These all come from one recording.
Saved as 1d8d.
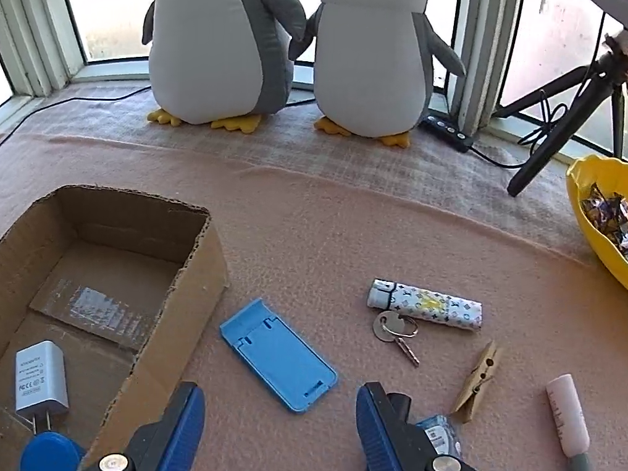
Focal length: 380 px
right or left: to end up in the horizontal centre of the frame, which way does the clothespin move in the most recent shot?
left

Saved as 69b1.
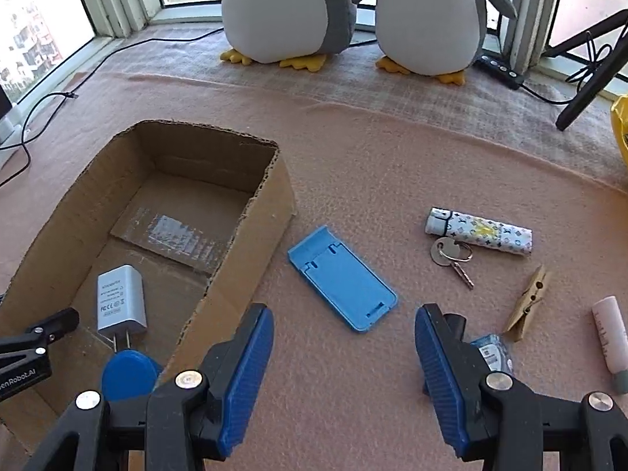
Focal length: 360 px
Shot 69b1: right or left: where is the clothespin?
right

